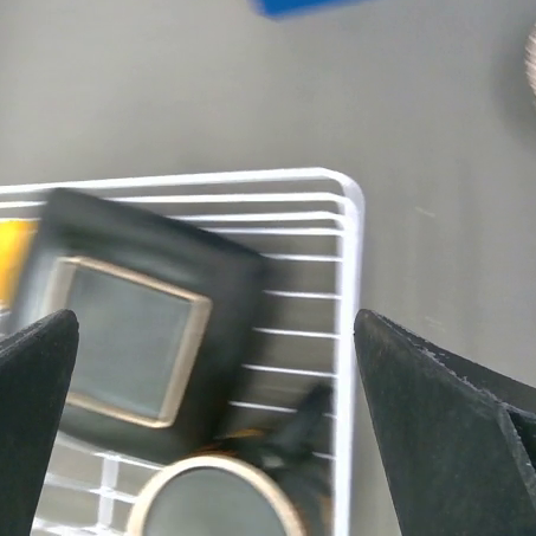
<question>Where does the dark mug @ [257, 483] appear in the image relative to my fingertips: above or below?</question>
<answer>The dark mug @ [257, 483] appears below the fingertips in the image.</answer>
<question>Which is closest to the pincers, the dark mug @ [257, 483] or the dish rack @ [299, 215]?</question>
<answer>I'd say the dark mug.</answer>
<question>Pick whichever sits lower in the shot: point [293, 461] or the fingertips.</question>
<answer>Point [293, 461] is lower in the shot.</answer>
